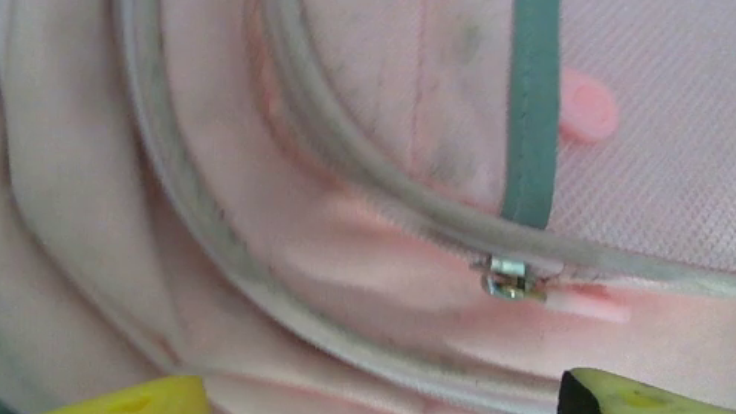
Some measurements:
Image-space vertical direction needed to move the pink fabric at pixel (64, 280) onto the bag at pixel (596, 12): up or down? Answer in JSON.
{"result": "up"}
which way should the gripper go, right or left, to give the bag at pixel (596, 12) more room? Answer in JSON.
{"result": "left"}
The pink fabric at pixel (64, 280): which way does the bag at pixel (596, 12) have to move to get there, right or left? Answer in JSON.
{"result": "left"}
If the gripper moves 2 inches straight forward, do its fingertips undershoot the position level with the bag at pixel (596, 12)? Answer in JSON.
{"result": true}
